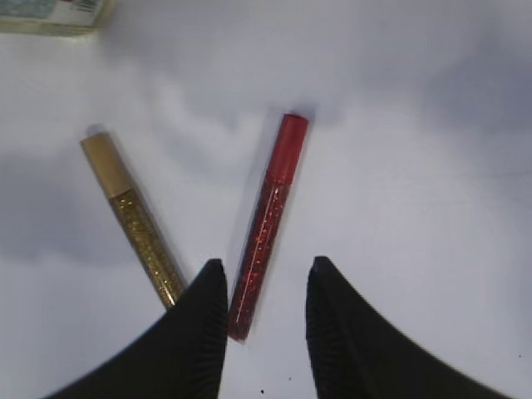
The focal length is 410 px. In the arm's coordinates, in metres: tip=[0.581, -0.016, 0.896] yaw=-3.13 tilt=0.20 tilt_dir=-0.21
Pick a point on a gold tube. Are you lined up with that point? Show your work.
Gold tube: pixel (134, 218)
Where the gripper would land: (294, 173)
Offset right in the image ≈ -0.083 m
Offset up in the image ≈ -0.029 m
Image right, in the arm's axes = (cos(yaw), sin(yaw)) = (cos(-3.13), sin(-3.13)) = (-1.000, -0.012)
Image up, in the arm's axes = (-sin(yaw), cos(yaw)) = (0.012, -1.000)
Move = offset right × image right + offset up × image up = -0.083 × (-1.000, -0.012) + (-0.029) × (0.012, -1.000) = (0.083, 0.030) m
Target = tip + move = (0.581, -0.016) + (0.083, 0.030) = (0.664, 0.014) m
Distance to move = √(0.083² + 0.030²) = 0.088 m
Lined up (within 0.02 m)? 0.088 ≥ 0.02, so no
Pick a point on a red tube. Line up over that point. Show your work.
Red tube: pixel (268, 221)
Where the gripper would land: (294, 173)
Offset right in the image ≈ -0.011 m
Offset up in the image ≈ -0.024 m
Image right, in the arm's axes = (cos(yaw), sin(yaw)) = (cos(-3.13), sin(-3.13)) = (-1.000, -0.012)
Image up, in the arm's axes = (-sin(yaw), cos(yaw)) = (0.012, -1.000)
Move = offset right × image right + offset up × image up = -0.011 × (-1.000, -0.012) + (-0.024) × (0.012, -1.000) = (0.011, 0.024) m
Target = tip + move = (0.581, -0.016) + (0.011, 0.024) = (0.592, 0.008) m
Distance to move = √(0.011² + 0.024²) = 0.026 m
Lined up already (within 0.02 m)? 0.026 ≥ 0.02, so no
